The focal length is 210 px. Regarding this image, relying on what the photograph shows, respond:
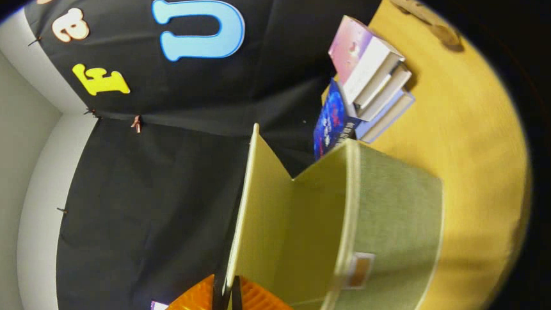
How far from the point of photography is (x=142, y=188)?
3.292 ft

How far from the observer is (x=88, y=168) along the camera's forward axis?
1023 mm

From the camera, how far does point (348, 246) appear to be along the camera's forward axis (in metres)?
0.145

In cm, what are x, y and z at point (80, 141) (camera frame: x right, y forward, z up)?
(-158.1, 119.6, 22.9)

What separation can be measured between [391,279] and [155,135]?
4.476 feet

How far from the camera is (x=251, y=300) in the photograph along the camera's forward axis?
8.9 cm

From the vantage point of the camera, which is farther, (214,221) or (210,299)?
(214,221)

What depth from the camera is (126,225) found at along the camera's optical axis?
88.8cm

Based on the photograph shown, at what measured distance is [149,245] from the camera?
0.843 meters

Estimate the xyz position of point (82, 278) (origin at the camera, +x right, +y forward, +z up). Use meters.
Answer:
(-1.140, 0.628, -0.818)

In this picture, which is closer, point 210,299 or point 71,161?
point 210,299

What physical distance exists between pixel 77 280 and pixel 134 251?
1.843 feet

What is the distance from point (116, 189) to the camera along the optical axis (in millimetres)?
984

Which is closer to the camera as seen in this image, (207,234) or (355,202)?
(355,202)

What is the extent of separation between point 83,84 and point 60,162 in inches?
38.87

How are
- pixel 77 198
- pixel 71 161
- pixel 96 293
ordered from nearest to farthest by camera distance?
1. pixel 96 293
2. pixel 77 198
3. pixel 71 161

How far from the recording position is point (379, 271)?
14.7cm

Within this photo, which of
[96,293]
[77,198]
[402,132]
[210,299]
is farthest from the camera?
[77,198]

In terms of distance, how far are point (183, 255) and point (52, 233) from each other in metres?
1.281

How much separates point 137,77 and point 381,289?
1.145m

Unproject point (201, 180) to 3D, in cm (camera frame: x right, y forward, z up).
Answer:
(-38.4, 104.5, -15.1)

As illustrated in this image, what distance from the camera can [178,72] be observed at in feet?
2.579

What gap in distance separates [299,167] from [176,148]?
71.0 centimetres
